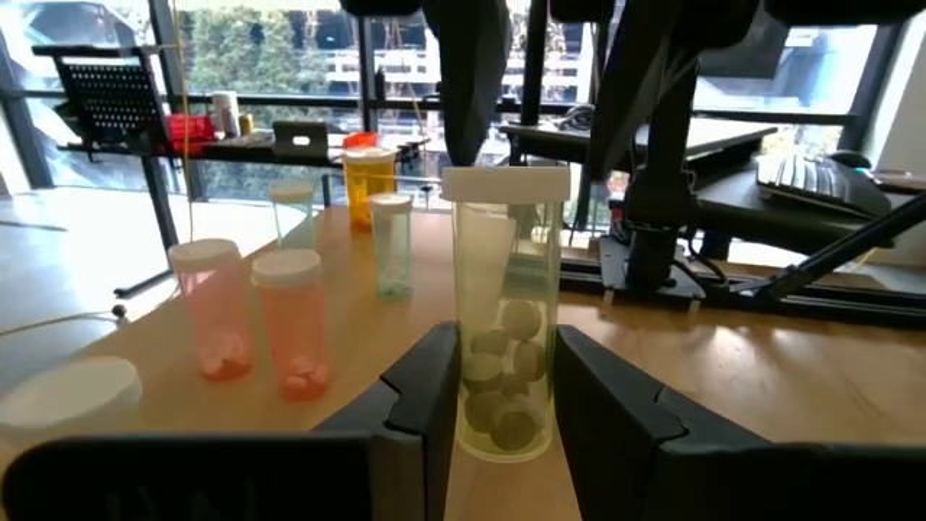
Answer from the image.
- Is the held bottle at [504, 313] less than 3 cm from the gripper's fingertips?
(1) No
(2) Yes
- 2
